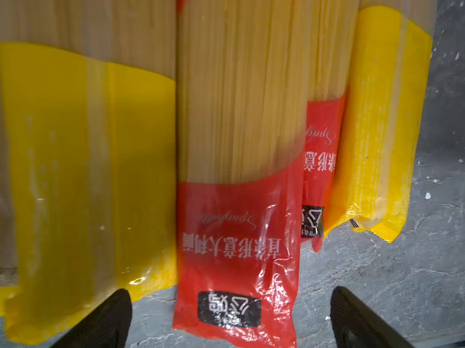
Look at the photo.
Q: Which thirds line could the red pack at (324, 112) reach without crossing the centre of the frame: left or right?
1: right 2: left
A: 1: right
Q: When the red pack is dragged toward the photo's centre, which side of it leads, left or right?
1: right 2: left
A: 2: left
